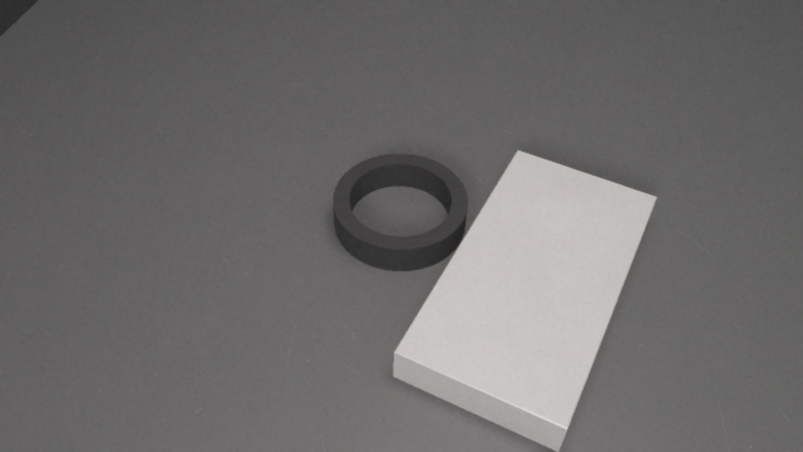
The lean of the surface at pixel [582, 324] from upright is 90 deg.
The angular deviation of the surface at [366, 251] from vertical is 0 deg.
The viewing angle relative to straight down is 43 deg.
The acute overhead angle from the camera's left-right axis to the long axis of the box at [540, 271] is 63 deg.
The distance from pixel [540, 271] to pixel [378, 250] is 112 millimetres.
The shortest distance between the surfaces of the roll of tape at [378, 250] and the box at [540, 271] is 9 millimetres.
